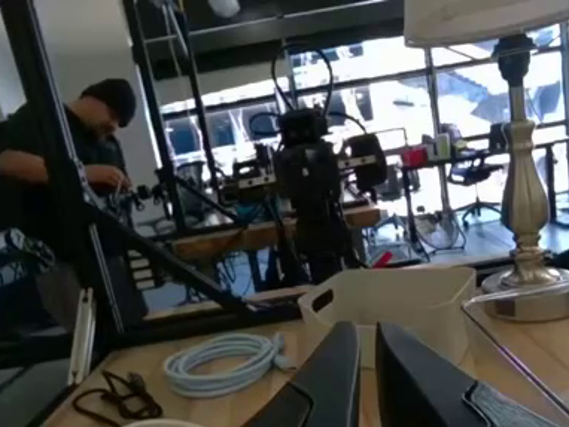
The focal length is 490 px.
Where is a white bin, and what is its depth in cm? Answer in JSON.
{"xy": [423, 313], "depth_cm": 51.9}
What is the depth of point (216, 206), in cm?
201.3
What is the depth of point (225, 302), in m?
0.772
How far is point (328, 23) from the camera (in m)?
4.650
